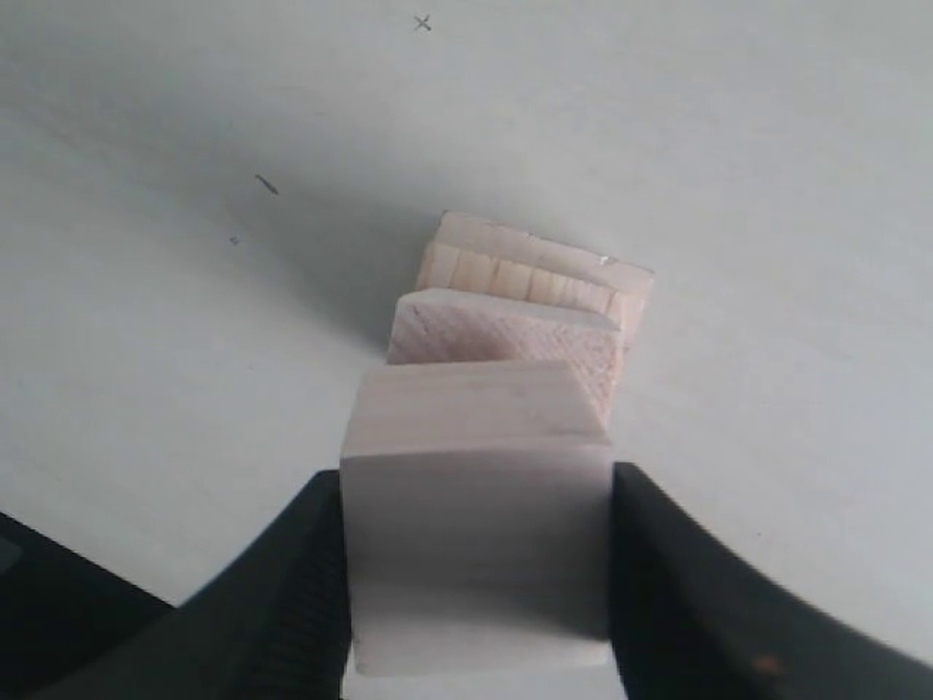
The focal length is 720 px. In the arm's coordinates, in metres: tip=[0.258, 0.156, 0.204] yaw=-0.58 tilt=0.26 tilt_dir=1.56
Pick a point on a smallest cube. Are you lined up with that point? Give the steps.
Smallest cube: pixel (477, 511)
Spot straight below the gripper: (473, 523)
Error right in the picture ≈ 0.001 m
Error up in the picture ≈ 0.007 m
Picture right, in the arm's axes = (cos(yaw), sin(yaw)) = (cos(-0.58), sin(-0.58)) = (0.836, -0.548)
Picture up, in the arm's axes = (-sin(yaw), cos(yaw)) = (0.548, 0.836)
Move = error right · picture right + error up · picture up = 0.001 · (0.836, -0.548) + 0.007 · (0.548, 0.836) = (0.005, 0.005) m
Goal = tip + move = (0.258, 0.156) + (0.005, 0.005) = (0.263, 0.161) m
Length of the move = √(0.005² + 0.005²) = 0.007 m
Lined up (within 0.02 m)? 0.007 < 0.02, so yes
